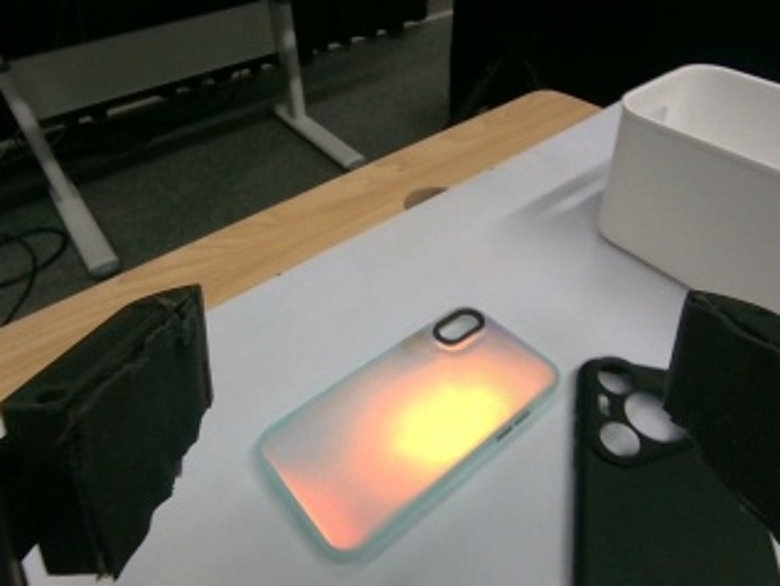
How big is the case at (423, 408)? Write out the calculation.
Actual size ≈ 14.4 cm
Edge pixels: (297, 506), (515, 338)
Size in pixels = √((515 - 297)² + (506 - 338)²) = 275 px
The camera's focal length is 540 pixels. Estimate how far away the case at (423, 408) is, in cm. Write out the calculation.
Depth = focal length × actual size / size in pixels = 540 × 14.4 / 275 = 28.3 cm
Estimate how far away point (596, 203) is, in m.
0.397
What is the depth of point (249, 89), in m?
2.061
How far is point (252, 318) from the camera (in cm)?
32.2
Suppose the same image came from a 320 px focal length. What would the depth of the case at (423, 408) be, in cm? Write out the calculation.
Depth = focal length × actual size / size in pixels = 320 × 14.4 / 275 = 16.8 cm
